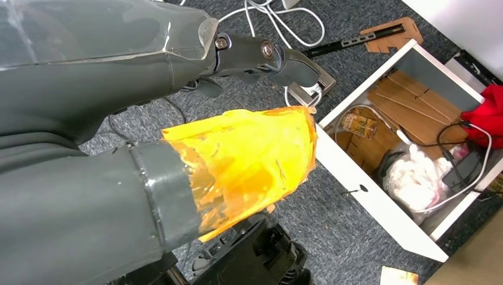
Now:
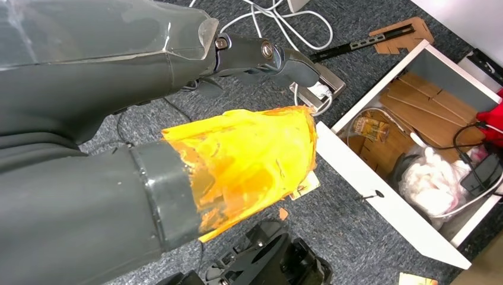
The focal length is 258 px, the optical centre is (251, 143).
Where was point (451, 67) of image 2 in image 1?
[438, 67]
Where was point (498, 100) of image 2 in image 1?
[481, 100]
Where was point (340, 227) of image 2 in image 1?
[326, 221]
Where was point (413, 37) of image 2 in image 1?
[402, 37]
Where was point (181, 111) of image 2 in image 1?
[172, 104]
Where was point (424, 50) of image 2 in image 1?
[412, 49]
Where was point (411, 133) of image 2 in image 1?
[398, 130]
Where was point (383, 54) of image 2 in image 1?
[373, 52]
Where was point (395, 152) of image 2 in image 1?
[382, 148]
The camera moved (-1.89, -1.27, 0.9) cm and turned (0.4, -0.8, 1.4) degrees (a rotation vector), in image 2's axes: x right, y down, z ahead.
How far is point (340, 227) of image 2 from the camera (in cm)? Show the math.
In image 1: (326, 221)
Lens distortion: small
With the camera's turn undone = (326, 221) rotated by (-0.4, 0.8, -1.4) degrees = (332, 221)
Shift in x = 332 - 340 = -8 px, too small to triangulate
Estimated depth ~ 64.5 cm
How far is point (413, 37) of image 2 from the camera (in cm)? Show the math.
In image 1: (402, 37)
Lens distortion: small
With the camera's turn undone = (402, 37) rotated by (-0.4, 0.8, -1.4) degrees = (404, 35)
Shift in x = 404 - 413 = -9 px, too small to triangulate
Estimated depth ~ 72.3 cm
